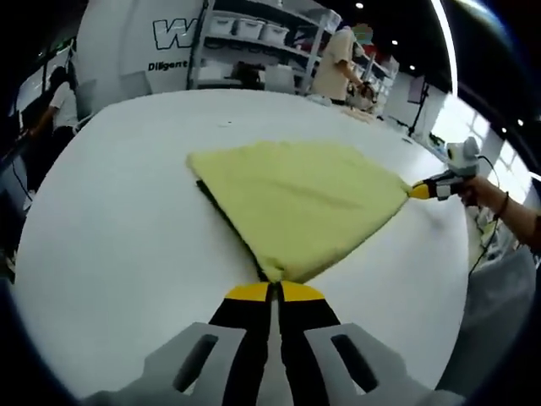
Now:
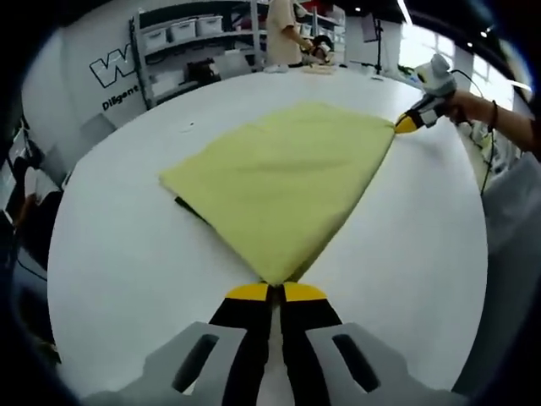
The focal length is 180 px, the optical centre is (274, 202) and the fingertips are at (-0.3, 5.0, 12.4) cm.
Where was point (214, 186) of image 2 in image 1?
[239, 187]
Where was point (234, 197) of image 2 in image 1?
[256, 204]
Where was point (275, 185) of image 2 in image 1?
[295, 208]
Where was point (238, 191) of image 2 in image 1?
[261, 201]
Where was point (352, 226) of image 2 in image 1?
[349, 264]
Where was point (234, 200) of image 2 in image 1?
[256, 207]
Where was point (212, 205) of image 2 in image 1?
[234, 204]
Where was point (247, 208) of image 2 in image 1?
[266, 219]
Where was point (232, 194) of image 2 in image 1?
[255, 201]
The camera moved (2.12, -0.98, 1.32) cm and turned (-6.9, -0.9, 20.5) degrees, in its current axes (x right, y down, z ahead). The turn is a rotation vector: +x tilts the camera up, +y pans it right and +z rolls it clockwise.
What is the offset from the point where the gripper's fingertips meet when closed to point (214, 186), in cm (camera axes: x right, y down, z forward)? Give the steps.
Match in image 1: (239, 187)
Lens distortion: too large to triangulate
Depth: about 18.8 cm
Right of the camera: about -6.6 cm
Down from the camera: about -1.8 cm
From the fingertips = (right, down, depth) - fingertips = (-6.6, -1.8, 18.8) - (-0.3, 5.0, 12.4) = (-6.3, -6.8, 6.4) cm
Between the fingers? no
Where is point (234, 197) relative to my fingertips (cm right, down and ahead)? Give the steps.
Match in image 1: (256, 204)
Lens distortion: small
With the camera's turn undone = (256, 204) rotated by (6.9, 0.9, -20.5) degrees = (257, 188)
Shift in x = 257 - 234 = 23 px
Pixels from centre = 257 - 274 = -17 px
Depth = (focal length * move right - pixels from centre * move ahead) / shift = (180 * 2.12 - (-17) * 1.32) / 23 = (381.6 - (-22.44)) / 23 = 404.04 / 23 = 17.6 cm
Right of the camera = (x - centre x) * depth / focal length = (234 - 274) * 17.6 / 180 = -3.9 cm
Down from the camera = (y - centre y) * depth / focal length = (197 - 202) * 17.6 / 180 = -0.5 cm
From the fingertips = (right, down, depth) - fingertips = (-3.9, -0.5, 17.6) - (-0.3, 5.0, 12.4) = (-3.6, -5.5, 5.2) cm
Between the fingers? no
